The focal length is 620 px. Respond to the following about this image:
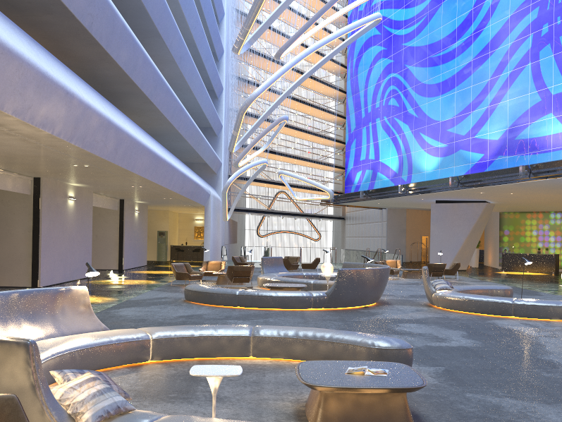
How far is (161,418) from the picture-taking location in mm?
4283

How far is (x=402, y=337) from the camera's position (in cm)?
1066

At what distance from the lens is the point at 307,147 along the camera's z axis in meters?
58.2

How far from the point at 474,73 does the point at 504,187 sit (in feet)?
19.8

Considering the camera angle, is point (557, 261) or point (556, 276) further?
point (557, 261)

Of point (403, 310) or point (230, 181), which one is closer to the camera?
point (403, 310)

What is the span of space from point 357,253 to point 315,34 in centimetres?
2200

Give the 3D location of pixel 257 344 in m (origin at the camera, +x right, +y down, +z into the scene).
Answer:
(-0.32, 1.80, 8.37)

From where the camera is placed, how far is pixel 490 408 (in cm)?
617

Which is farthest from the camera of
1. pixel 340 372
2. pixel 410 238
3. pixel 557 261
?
pixel 410 238

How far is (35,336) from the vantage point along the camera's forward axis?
7.34 metres

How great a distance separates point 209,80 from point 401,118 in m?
12.5

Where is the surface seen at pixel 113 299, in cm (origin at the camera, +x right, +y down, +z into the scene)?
(-438, 231, 1623)

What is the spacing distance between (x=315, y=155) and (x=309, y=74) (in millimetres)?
27773

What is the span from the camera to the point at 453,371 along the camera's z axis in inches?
312

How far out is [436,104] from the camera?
3407cm

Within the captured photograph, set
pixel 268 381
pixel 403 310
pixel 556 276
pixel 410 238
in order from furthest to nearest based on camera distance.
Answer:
pixel 410 238 > pixel 556 276 > pixel 403 310 > pixel 268 381

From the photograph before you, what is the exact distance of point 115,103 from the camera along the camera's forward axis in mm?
24121

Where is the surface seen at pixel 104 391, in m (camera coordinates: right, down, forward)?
(-1.20, 1.22, 4.19)

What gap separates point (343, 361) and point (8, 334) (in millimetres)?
3779

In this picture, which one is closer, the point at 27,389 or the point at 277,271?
the point at 27,389

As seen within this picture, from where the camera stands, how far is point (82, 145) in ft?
42.6

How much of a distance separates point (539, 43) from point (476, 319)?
17459mm
